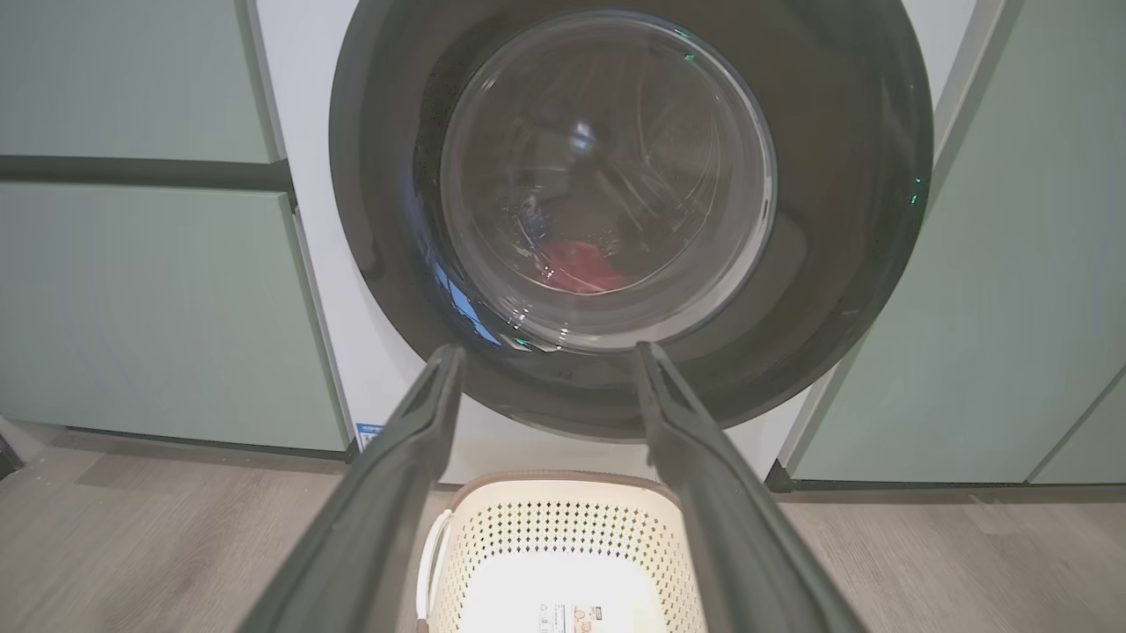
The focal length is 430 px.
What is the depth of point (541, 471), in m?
0.54
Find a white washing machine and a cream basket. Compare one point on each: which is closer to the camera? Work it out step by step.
White washing machine: at (502, 54), depth ≈ 36.4 cm
Cream basket: at (552, 546), depth ≈ 58.3 cm
Compare the depths: 36.4 < 58.3
Closer: white washing machine
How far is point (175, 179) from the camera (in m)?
0.42
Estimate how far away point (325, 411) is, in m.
0.59
